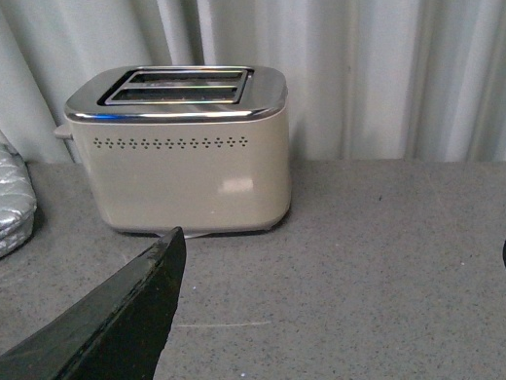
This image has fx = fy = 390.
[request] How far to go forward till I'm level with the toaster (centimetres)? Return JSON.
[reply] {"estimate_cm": 29.4}
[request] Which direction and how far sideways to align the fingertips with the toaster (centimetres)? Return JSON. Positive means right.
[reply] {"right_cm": -14.5}
